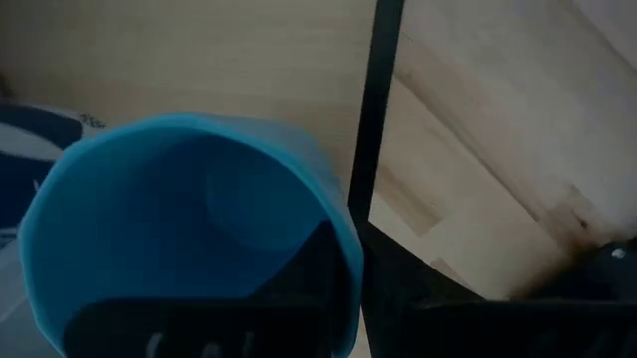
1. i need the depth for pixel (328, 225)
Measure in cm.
about 10.1 cm
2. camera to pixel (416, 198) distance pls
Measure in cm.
about 32.3 cm
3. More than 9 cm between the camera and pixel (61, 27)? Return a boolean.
true
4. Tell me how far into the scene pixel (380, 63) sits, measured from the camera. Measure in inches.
about 5.3 in
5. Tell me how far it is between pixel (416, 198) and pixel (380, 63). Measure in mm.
about 213 mm
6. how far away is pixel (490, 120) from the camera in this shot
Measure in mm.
about 294 mm
